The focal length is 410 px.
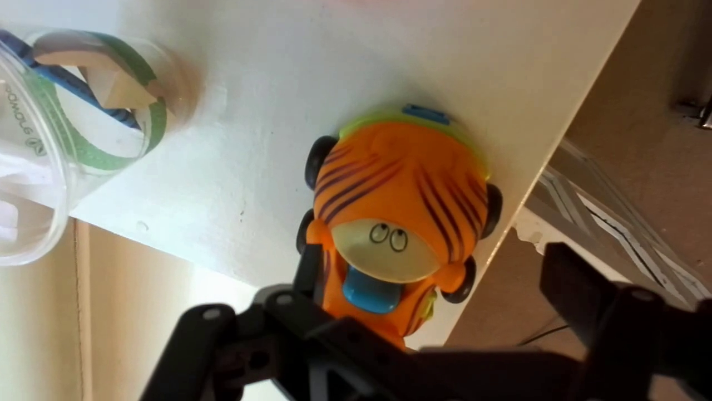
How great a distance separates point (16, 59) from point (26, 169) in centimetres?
10.8

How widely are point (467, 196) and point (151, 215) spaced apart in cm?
20.8

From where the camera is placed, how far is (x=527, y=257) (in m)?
1.401

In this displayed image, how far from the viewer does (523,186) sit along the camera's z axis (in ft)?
0.690

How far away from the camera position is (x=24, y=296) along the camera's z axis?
1.824ft

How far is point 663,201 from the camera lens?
124.0 centimetres

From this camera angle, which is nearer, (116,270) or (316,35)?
(316,35)

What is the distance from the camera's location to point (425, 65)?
0.195 meters

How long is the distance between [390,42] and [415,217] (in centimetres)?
8.7

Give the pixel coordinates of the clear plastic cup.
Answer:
[92, 159]

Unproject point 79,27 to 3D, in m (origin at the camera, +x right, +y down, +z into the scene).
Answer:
(-0.153, -0.097, 0.223)

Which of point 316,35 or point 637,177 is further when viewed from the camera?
point 637,177

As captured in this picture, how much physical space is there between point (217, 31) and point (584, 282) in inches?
7.86

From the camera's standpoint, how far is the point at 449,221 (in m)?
0.167

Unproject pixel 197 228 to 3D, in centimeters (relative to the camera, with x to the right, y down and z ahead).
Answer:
(-10.5, 1.6, 26.4)

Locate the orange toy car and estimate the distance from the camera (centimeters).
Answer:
[397, 195], 16.6 centimeters

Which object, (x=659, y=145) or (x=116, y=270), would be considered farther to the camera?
(x=659, y=145)

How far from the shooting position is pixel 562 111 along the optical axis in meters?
0.191

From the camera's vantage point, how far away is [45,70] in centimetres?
17.4
